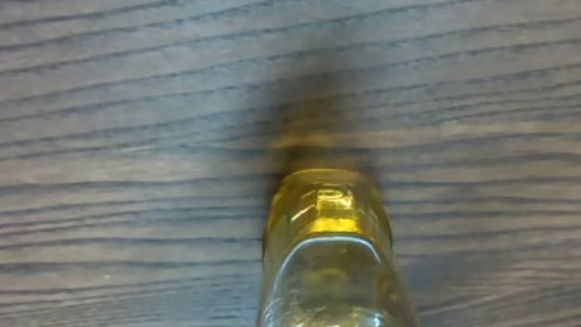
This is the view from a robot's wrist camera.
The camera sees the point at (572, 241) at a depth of 19.2 centimetres.
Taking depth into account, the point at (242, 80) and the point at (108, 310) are 10.5 centimetres apart.
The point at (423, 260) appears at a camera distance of 19.4 centimetres.
